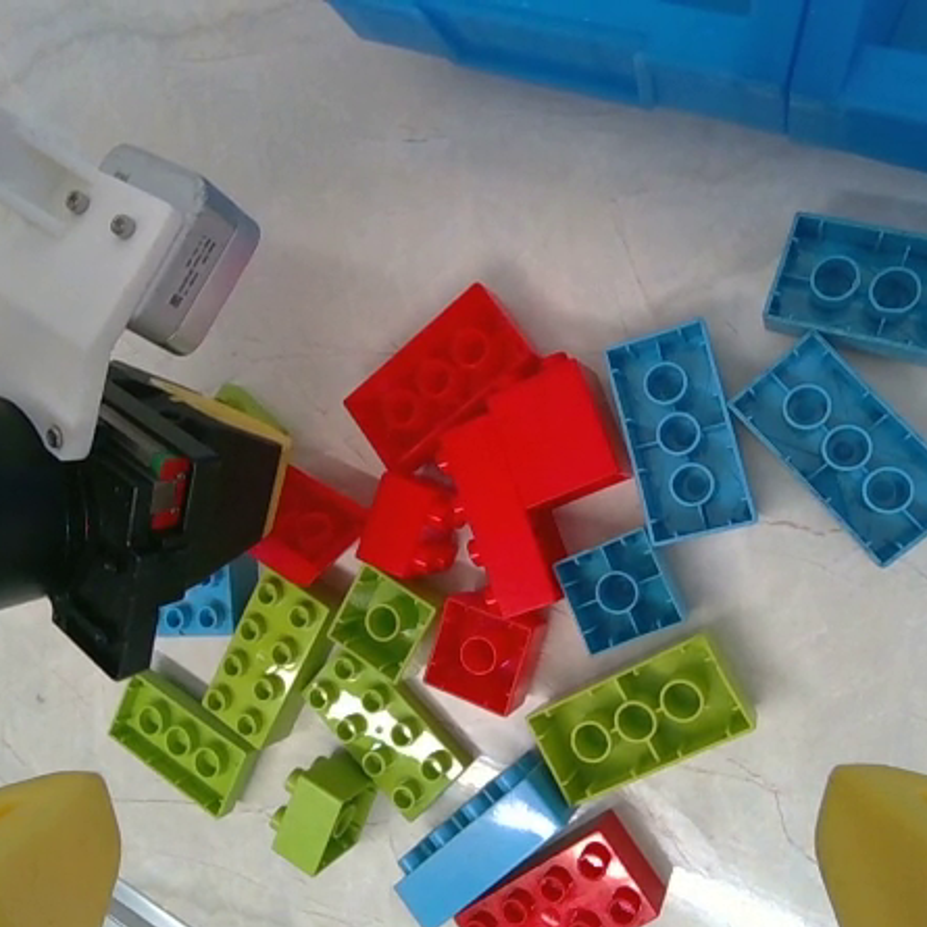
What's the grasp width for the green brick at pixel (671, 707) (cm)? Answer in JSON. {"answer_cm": 3.1}
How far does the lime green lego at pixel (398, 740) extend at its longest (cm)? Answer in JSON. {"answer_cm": 6.2}
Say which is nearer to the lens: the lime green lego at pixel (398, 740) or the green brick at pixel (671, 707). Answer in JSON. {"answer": "green brick"}
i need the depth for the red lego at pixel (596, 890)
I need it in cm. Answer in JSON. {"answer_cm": 26.0}
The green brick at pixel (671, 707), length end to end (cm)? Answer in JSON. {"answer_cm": 6.4}
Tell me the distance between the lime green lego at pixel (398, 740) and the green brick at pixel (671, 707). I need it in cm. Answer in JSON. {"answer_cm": 10.1}
